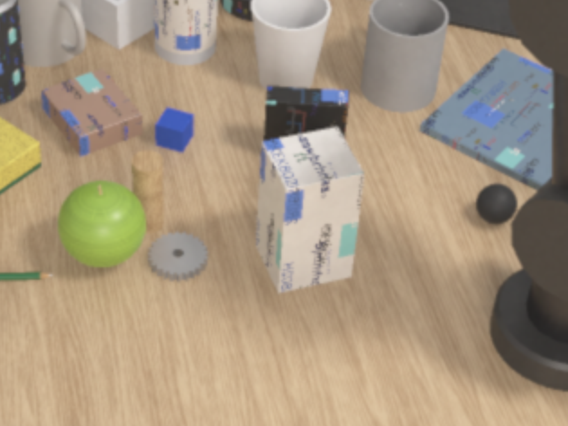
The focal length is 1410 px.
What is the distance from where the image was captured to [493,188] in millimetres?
1363

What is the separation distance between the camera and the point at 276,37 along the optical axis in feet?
4.738

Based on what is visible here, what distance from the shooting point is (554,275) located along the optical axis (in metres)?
1.166

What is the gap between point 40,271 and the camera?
1296 mm

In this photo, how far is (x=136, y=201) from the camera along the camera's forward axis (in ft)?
4.234

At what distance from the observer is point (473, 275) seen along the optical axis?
1.333m

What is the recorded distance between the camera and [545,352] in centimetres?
122.2

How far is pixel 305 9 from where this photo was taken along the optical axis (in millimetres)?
1503
